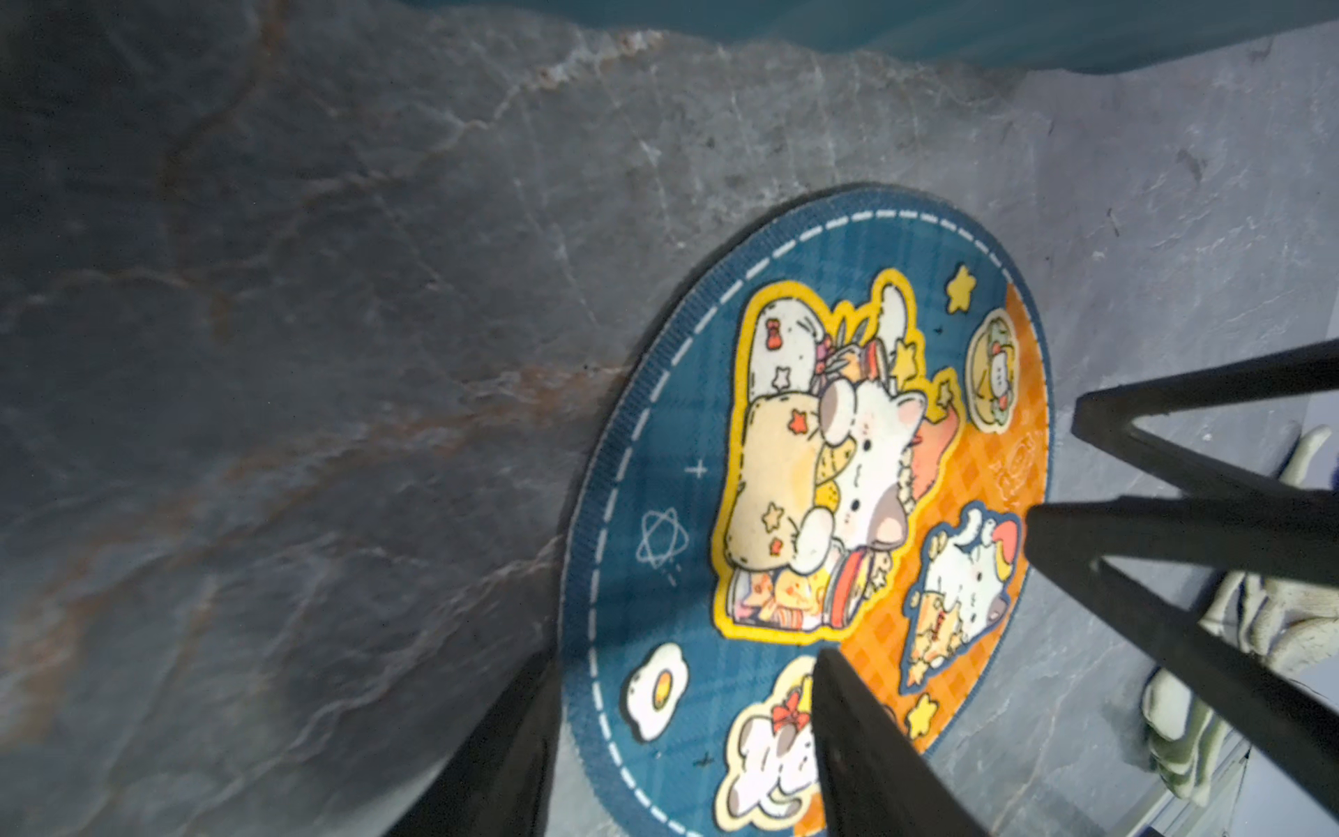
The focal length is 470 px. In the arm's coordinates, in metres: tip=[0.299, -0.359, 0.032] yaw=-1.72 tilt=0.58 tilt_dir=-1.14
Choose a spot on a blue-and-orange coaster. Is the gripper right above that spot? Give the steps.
Blue-and-orange coaster: pixel (820, 466)
Where the gripper would land: (650, 648)
Gap right in the picture ≈ 0.045 m
Gap up in the picture ≈ 0.034 m
Picture right, in the arm's axes = (cos(yaw), sin(yaw)) = (cos(-1.72), sin(-1.72)) = (-0.149, -0.989)
Picture up, in the arm's axes = (-sin(yaw), cos(yaw)) = (0.989, -0.149)
Move = gap right × picture right + gap up × picture up = 0.045 × (-0.149, -0.989) + 0.034 × (0.989, -0.149) = (0.027, -0.050) m
Target = tip + move = (0.299, -0.359) + (0.027, -0.050) = (0.326, -0.409) m
Distance to move = √(0.027² + (-0.050)²) = 0.057 m
Lined up (within 0.02 m)? 0.057 ≥ 0.02, so no
